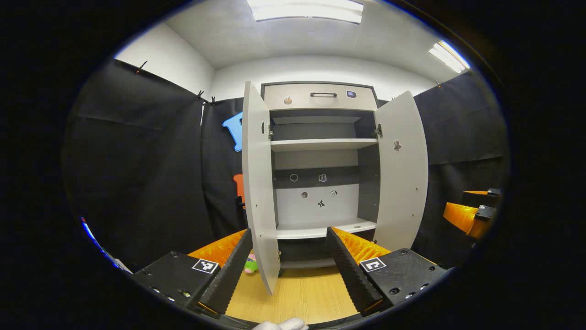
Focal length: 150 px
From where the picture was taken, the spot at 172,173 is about 70.9 cm away.
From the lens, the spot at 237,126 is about 90.1 cm away.
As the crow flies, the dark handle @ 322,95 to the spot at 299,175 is 42.5 cm.
